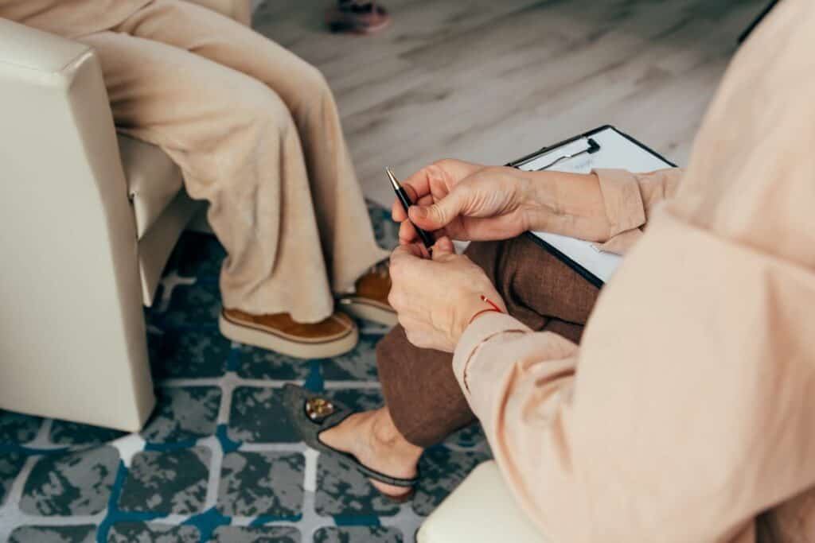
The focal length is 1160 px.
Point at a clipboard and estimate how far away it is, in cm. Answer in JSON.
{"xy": [584, 162], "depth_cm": 162.9}
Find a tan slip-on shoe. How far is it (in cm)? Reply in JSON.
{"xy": [292, 334], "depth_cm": 210.1}
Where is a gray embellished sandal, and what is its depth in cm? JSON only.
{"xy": [327, 418], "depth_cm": 192.3}
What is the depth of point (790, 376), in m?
1.073
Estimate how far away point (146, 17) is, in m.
1.980
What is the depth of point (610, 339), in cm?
111.4
